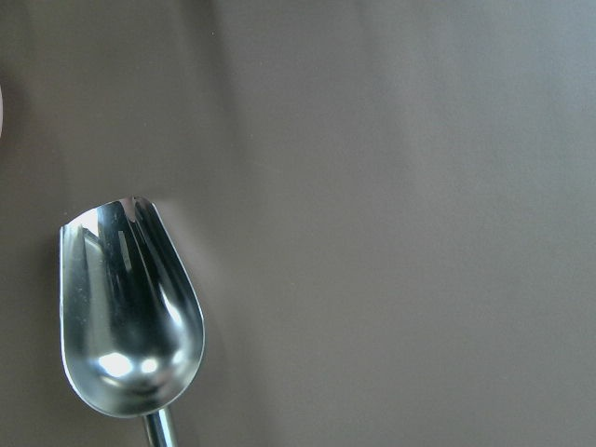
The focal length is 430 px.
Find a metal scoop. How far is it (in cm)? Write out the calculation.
Location: (126, 317)
Endpoints: (129, 197), (133, 416)
Apparent size = √((133 - 129)² + (416 - 197)²) = 219 px
Real size ≈ 14.8 cm
Depth = focal length · real size / apparent size = 430 · 14.8 / 219 = 29.1 cm
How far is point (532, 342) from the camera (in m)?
0.32
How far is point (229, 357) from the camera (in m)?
0.32
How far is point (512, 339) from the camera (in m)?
0.32
